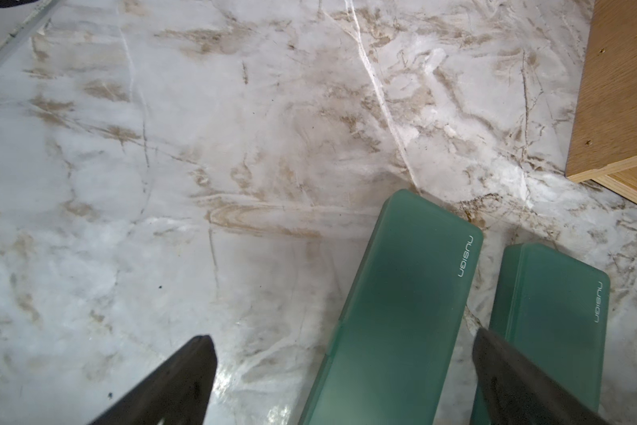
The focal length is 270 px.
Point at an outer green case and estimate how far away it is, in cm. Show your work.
Location: (379, 379)
Edge pixels: (344, 304), (453, 347)
Apparent size = √((453 − 344)² + (347 − 304)²) = 117 px
True size ≈ 7.0 cm
Depth = focal length × true size ÷ apparent size = 270 × 7.0 ÷ 117 = 16.2 cm
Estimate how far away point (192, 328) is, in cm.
16.4
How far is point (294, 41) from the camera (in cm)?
21.3
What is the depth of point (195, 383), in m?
0.083
